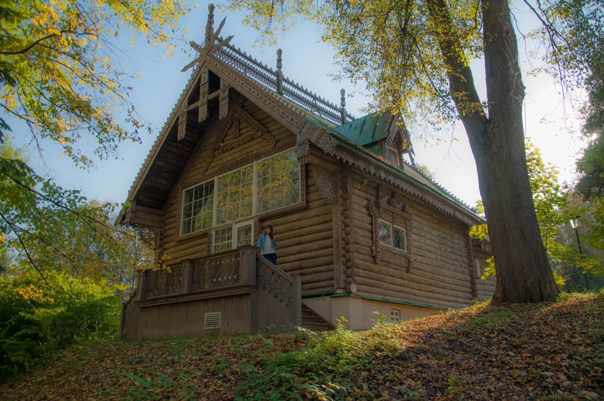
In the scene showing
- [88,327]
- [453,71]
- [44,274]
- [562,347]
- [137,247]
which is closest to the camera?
[562,347]

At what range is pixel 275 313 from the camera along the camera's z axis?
36.9 feet

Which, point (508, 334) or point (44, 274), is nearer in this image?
point (508, 334)

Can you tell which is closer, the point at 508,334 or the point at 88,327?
the point at 508,334

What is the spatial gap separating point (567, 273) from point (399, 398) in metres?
40.6

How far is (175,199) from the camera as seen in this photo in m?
18.6

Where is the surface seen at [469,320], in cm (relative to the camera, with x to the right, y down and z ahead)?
(342, 245, 980)

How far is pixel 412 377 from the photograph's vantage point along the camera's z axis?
7023mm

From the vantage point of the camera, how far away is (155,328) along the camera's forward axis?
1409 centimetres

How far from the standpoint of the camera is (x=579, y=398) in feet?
19.3

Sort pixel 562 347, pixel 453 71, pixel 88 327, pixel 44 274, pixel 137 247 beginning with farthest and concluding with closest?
1. pixel 137 247
2. pixel 88 327
3. pixel 453 71
4. pixel 44 274
5. pixel 562 347

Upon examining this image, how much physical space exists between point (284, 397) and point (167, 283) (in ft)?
27.6

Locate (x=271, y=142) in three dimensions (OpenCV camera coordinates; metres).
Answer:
(-0.98, -1.87, 15.39)

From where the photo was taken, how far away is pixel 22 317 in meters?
13.0

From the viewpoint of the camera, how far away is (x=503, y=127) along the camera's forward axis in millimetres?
11719

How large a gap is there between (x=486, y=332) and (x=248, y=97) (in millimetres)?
9472

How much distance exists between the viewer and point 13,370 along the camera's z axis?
12062mm

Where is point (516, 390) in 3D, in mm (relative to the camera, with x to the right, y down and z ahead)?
(2850, 2532, 6367)

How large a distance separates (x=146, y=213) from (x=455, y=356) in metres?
13.6

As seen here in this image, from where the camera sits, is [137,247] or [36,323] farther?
[137,247]

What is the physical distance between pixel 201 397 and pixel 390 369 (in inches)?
112

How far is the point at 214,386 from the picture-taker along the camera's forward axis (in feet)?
23.9

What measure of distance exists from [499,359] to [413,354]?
1349 mm
